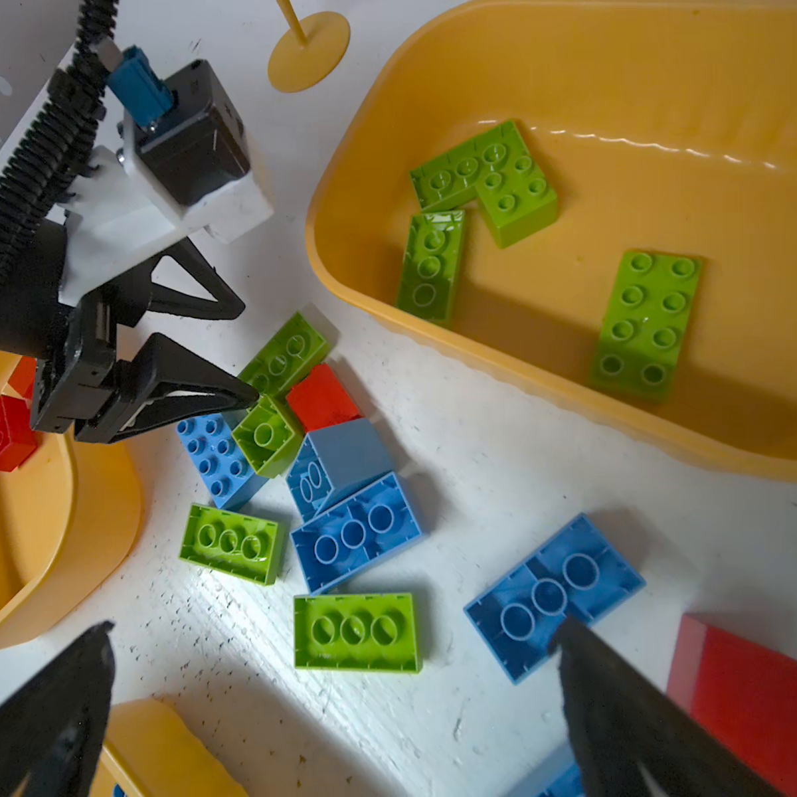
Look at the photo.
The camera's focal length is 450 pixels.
Prompt: Which vertical line of a 3x3 composition grid lies closer to the blue brick seen at x=576, y=576: right or left?
[A] right
[B] left
Response: A

Prompt: To line the blue brick seen at x=576, y=576 up horizontally with the green lego seen at x=235, y=543 in the image, which way should it not slide, left or right?
[A] right
[B] left
Response: A

Prompt: Were the photo printed and hung upside down on a wall, which of the green brick seen at x=354, y=632 or the blue lego seen at x=341, y=460 would be seen nearer the ceiling?
[A] the green brick
[B] the blue lego
Response: A

Prompt: To line up the gripper with the green lego seen at x=235, y=543, which way, right or left, should the green lego seen at x=235, y=543 be moved in the camera's view?
[A] left
[B] right
Response: B

